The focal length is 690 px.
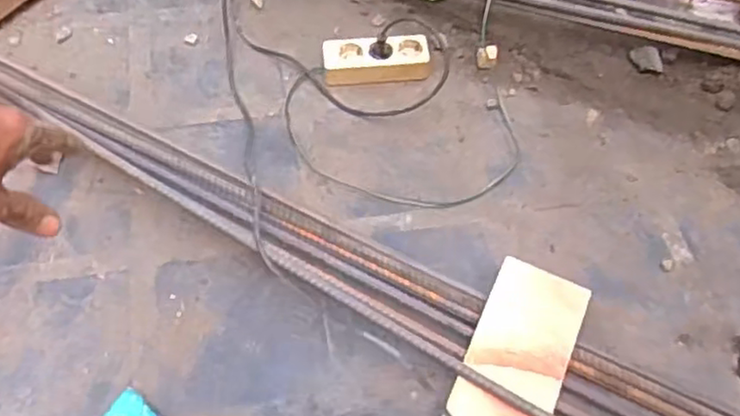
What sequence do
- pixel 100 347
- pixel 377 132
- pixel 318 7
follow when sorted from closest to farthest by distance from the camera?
pixel 100 347
pixel 377 132
pixel 318 7

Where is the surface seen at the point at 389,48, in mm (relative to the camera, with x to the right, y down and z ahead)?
(28, -232, 1003)

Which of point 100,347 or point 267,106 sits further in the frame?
point 267,106

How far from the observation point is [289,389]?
766 millimetres

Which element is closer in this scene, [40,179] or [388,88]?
[40,179]

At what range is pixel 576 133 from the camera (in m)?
0.986

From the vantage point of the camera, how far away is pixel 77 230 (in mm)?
863

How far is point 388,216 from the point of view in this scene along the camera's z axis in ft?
2.964

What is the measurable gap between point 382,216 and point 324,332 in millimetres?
184

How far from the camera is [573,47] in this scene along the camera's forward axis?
1044mm

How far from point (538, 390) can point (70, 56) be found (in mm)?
816

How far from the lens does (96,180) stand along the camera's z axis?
2.967 ft

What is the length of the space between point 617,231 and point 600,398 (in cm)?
23.1

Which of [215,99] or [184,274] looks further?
[215,99]

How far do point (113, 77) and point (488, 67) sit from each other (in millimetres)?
555

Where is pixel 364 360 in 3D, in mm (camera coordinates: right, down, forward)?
(-6, 175, 784)

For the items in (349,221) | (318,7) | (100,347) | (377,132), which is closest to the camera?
(100,347)

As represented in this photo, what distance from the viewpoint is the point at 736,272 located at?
86.0 centimetres

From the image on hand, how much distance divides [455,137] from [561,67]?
0.680 ft

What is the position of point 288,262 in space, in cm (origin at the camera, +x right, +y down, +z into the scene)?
(-9.6, 6.3, 79.9)

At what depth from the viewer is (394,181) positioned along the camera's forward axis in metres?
0.938

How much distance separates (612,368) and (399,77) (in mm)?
497

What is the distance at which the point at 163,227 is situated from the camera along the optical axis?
0.867 meters
